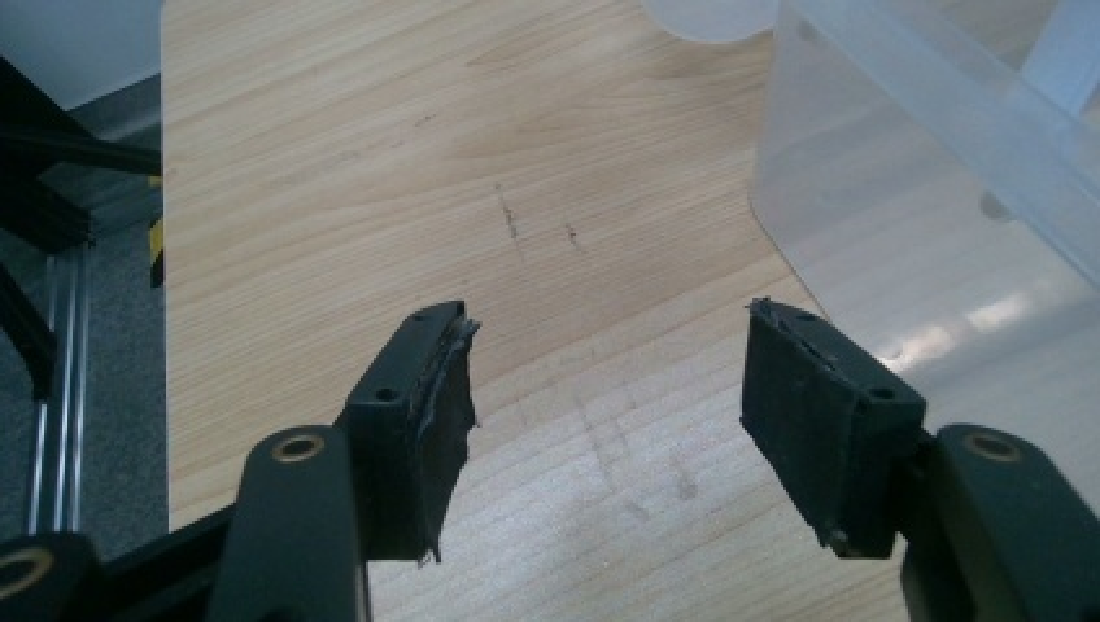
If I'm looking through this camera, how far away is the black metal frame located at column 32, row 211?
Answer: about 103.8cm
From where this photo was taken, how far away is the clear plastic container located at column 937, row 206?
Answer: about 12.1cm
